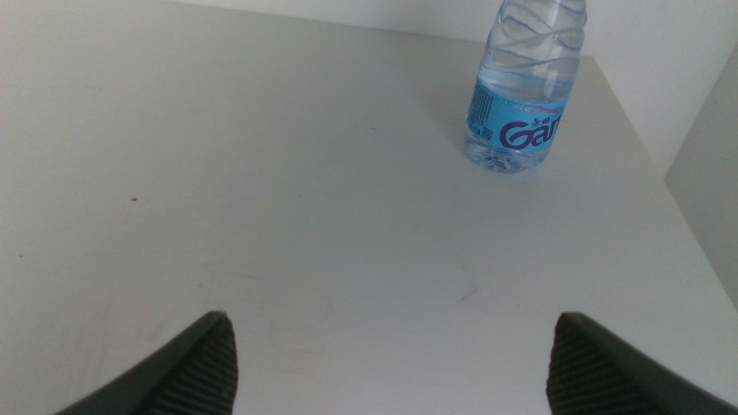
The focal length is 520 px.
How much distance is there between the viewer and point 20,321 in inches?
10.13

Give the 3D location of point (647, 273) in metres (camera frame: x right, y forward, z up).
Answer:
(0.177, 0.333, -0.043)

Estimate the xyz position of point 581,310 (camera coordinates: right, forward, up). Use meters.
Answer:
(0.123, 0.303, -0.060)

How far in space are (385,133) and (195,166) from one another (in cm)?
15.2

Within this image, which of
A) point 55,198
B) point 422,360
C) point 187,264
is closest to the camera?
point 422,360

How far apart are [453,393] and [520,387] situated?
0.035 m

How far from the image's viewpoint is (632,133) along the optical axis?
47.5 cm

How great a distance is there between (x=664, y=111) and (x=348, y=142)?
0.416 meters

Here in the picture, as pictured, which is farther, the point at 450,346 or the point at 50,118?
the point at 50,118

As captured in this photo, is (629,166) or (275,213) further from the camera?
(629,166)

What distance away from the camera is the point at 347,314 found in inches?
11.12

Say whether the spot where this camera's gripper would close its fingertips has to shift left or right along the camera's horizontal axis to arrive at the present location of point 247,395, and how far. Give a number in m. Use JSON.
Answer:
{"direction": "left", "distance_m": 0.062}

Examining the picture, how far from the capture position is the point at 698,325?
303mm

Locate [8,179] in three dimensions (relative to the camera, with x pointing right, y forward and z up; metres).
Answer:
(-0.230, 0.334, 0.018)

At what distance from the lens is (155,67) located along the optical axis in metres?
0.468

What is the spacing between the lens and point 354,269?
0.308 m

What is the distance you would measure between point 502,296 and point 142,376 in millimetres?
248

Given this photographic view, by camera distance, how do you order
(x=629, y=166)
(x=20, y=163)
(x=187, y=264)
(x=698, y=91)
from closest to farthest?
(x=187, y=264)
(x=20, y=163)
(x=629, y=166)
(x=698, y=91)

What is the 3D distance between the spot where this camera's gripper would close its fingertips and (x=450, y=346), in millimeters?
164

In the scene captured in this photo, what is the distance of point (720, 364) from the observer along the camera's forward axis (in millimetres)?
283

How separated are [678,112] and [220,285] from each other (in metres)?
0.566

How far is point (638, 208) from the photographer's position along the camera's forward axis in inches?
15.19

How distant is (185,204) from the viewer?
1.098 feet

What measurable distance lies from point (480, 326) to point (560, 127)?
254 millimetres

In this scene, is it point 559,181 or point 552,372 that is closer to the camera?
point 552,372

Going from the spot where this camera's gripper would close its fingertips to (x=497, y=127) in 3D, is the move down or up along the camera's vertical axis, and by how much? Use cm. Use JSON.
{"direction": "up", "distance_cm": 8.7}

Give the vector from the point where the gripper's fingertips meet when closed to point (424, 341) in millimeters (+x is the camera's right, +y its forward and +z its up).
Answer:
(23, 156, -39)
